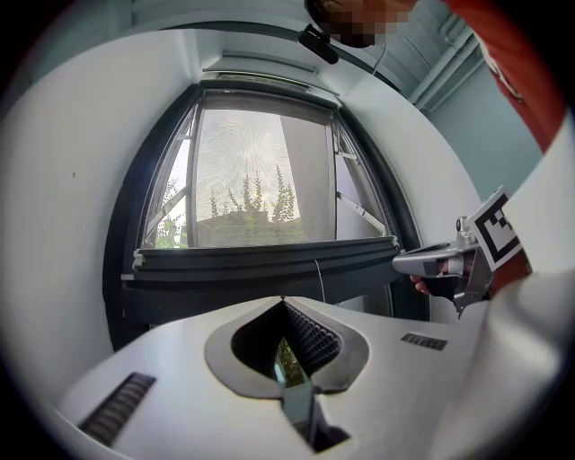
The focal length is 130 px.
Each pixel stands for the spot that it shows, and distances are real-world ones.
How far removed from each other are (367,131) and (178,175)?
2.643 ft

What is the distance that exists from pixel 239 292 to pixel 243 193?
0.448 metres

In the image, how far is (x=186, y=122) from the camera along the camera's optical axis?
35.3 cm

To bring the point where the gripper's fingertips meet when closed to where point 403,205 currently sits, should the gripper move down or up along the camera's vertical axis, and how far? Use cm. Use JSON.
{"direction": "up", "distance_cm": 13.6}

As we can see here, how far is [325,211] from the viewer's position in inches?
27.14

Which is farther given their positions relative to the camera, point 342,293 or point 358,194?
point 358,194

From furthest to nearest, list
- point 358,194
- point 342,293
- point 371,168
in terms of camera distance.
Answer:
point 358,194
point 371,168
point 342,293

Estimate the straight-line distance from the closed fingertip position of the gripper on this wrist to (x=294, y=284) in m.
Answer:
0.137

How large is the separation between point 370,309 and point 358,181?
0.552 metres

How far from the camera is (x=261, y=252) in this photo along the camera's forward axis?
234 millimetres

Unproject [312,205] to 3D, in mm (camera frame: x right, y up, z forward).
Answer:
(126, 119, 663)

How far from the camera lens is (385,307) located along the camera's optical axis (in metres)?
0.408

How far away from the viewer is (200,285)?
0.634 feet

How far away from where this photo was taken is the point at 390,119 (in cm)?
37.5

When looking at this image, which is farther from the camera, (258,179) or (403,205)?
(258,179)

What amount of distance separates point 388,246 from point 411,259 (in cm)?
23.4

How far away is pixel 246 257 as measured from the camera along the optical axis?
22.5 cm

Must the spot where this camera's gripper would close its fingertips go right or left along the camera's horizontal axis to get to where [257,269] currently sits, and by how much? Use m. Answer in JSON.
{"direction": "left", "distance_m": 0.058}

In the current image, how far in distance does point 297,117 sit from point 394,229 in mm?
696

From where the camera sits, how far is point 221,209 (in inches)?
21.07

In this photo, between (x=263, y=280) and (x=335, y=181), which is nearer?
(x=263, y=280)

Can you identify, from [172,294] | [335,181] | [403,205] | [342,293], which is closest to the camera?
[172,294]

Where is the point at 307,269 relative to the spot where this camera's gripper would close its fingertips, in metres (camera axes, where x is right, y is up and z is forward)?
(0.031, -0.023, 0.137)

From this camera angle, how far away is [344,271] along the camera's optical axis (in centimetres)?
27.6

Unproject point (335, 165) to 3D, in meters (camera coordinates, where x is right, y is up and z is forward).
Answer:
(0.251, 0.329, 0.645)

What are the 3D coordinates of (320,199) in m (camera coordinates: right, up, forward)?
(0.171, 0.155, 0.676)

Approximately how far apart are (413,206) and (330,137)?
53.6 cm
